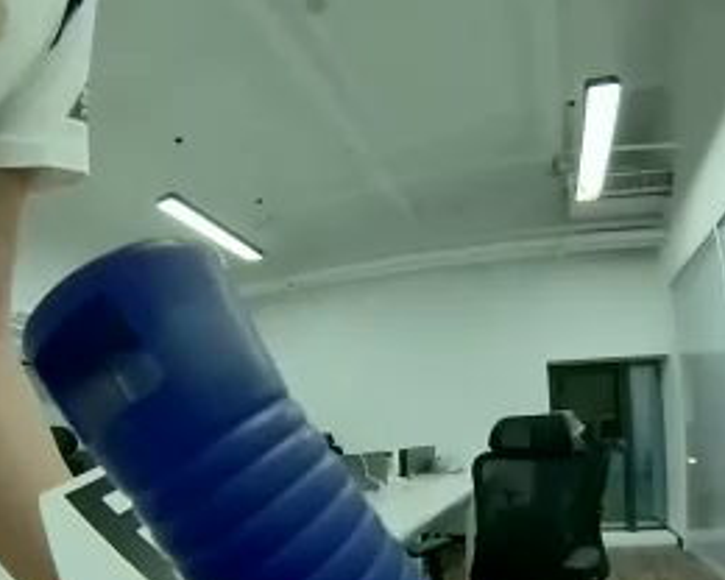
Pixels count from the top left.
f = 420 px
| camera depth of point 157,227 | 4.72 m |
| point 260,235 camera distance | 4.97 m |
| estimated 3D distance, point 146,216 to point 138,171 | 0.74 m |
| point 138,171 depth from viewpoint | 3.88 m |
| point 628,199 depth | 3.50 m |
